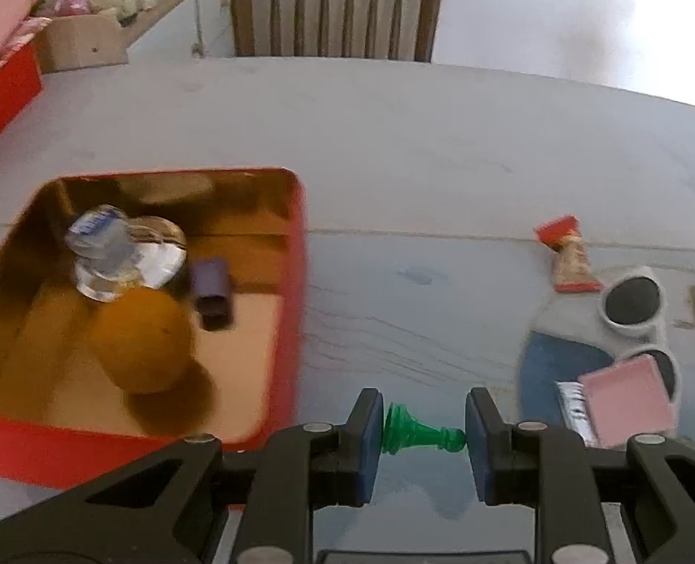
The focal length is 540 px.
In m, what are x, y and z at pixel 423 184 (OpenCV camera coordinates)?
(0.059, -0.077, 0.413)

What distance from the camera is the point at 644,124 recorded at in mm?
501

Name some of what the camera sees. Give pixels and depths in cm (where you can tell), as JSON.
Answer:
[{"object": "snack packet", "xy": [570, 255], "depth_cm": 33.0}, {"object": "table", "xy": [500, 140], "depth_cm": 46.1}, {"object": "pink card", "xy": [630, 402], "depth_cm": 24.9}, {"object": "clear bottle", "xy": [103, 255]}, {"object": "green chess pawn", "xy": [422, 430]}]

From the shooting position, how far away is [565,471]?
81mm

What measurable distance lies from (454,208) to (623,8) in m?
1.043

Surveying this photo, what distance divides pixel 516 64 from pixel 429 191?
95.9 centimetres

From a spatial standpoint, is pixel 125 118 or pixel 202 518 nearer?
pixel 202 518

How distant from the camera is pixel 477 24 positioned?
1.118 metres

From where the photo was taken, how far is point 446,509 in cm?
23.3

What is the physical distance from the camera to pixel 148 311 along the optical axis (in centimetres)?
24.9

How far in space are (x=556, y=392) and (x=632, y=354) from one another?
53 millimetres

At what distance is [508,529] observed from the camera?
0.224 m

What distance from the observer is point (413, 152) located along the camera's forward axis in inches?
17.51

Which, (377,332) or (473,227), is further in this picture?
(473,227)

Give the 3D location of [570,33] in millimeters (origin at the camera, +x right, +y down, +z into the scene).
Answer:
(514, -596, 1100)

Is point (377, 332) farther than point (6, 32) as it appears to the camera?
No

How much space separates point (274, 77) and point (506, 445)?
534 mm

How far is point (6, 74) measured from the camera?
489mm
